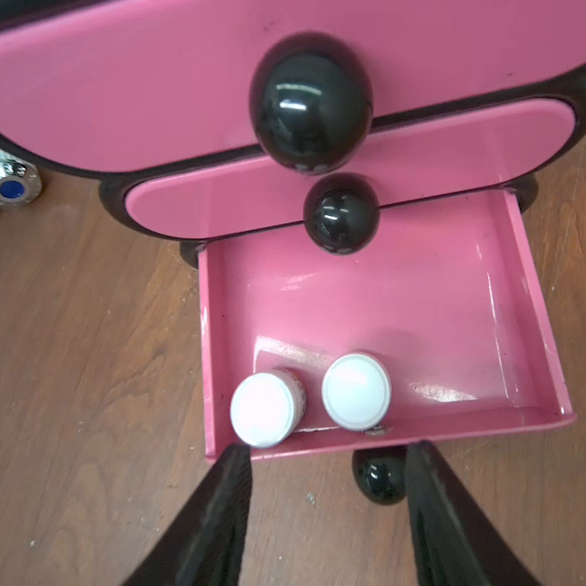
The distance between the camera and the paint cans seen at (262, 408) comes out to 17.2 centimetres.
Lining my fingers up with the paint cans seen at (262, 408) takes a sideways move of 3.6 centimetres left.
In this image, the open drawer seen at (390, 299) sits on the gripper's right.
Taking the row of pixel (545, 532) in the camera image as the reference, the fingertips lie above it.
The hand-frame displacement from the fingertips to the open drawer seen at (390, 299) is 3.0 centimetres right, 2.3 centimetres down and 11.3 centimetres forward.
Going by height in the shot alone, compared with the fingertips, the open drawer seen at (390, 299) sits higher.
